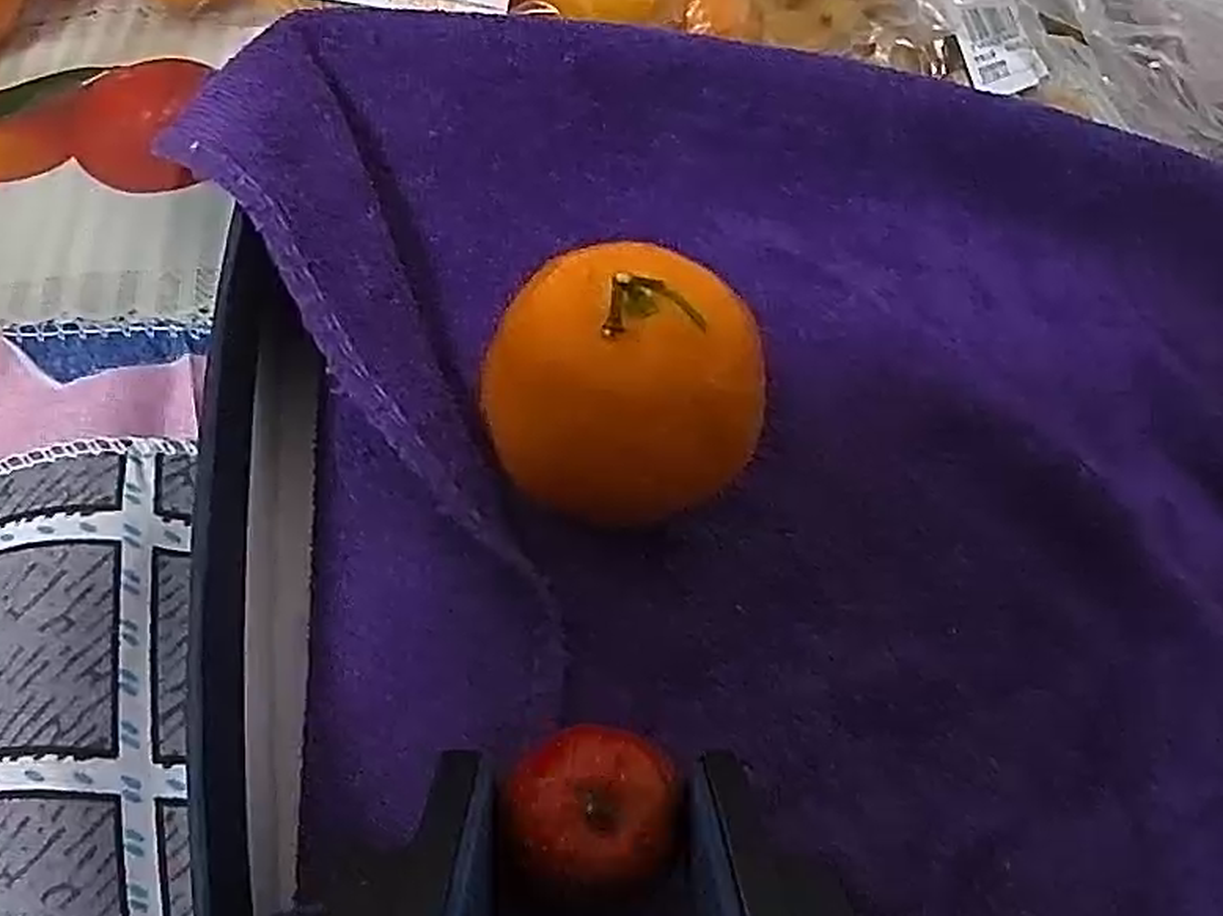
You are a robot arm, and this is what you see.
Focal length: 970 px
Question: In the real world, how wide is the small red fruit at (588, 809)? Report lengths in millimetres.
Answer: 22 millimetres.

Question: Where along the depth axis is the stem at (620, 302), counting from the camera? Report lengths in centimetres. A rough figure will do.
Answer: 13 centimetres.

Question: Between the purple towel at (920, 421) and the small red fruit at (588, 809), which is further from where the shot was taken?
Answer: The purple towel.

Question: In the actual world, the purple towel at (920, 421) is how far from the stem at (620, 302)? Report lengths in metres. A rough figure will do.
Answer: 0.08 metres.

